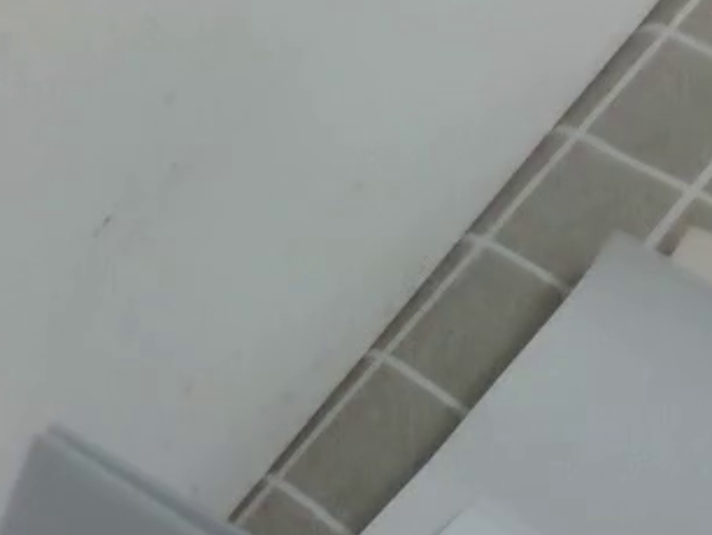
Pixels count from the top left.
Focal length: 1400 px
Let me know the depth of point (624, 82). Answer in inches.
19 inches
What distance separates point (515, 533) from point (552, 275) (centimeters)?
9 centimeters
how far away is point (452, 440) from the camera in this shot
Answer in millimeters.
406 millimeters
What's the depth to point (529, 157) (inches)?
18 inches
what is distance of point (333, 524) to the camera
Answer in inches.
16 inches
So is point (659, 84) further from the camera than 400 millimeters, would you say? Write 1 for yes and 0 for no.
1
